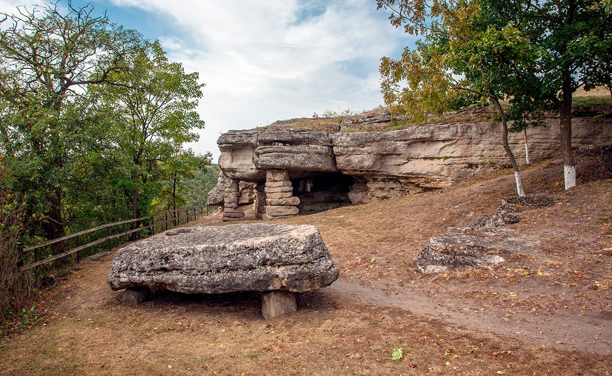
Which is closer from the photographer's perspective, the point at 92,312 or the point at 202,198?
the point at 92,312

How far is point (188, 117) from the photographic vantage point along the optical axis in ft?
65.8

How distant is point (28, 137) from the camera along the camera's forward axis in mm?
9375

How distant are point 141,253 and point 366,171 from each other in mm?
14101

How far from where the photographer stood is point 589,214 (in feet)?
29.6

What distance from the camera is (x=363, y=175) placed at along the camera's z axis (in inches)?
777

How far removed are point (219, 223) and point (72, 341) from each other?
17.2 meters

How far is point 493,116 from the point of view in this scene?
648 inches

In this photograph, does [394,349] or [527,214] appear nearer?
[394,349]

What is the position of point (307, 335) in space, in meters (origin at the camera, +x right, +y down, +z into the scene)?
(0.03, 2.41, 5.51)

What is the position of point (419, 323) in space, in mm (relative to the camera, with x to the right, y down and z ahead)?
(1882, 2244, 5570)

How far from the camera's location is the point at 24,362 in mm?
5223

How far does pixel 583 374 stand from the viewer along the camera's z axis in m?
3.87

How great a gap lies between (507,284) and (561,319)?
4.55 ft

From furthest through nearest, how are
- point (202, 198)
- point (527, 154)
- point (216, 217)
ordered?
point (202, 198)
point (216, 217)
point (527, 154)

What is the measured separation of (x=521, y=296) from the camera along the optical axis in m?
6.23

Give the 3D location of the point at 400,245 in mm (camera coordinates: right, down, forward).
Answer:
(2970, 1817, 10594)

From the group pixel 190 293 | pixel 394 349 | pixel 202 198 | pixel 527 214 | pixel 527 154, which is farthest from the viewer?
pixel 202 198

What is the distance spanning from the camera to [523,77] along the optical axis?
37.7 feet

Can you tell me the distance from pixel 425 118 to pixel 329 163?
6830mm

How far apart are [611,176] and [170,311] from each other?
1454 centimetres

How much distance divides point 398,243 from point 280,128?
12.0 metres

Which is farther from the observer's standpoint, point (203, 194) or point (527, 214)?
point (203, 194)
